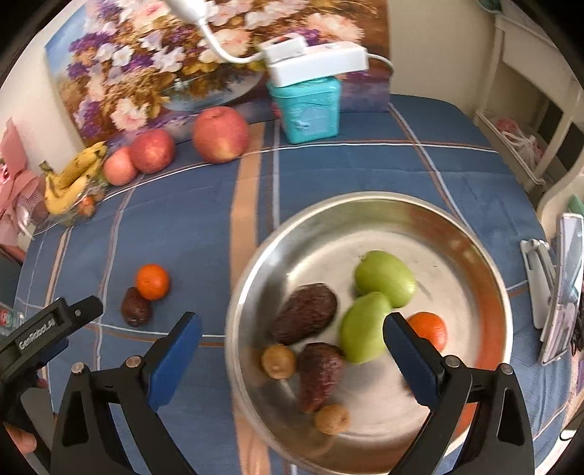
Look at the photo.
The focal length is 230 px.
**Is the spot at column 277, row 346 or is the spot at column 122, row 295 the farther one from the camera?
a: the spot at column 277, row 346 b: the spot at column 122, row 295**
b

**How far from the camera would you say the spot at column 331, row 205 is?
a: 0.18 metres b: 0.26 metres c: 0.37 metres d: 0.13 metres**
a

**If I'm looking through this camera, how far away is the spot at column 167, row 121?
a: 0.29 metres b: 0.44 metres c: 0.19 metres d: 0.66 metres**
a

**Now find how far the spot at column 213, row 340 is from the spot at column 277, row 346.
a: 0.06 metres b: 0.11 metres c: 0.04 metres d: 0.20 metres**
a

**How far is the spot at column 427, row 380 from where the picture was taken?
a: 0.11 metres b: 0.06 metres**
b

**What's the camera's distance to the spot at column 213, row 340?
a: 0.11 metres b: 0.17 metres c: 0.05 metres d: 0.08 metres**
b

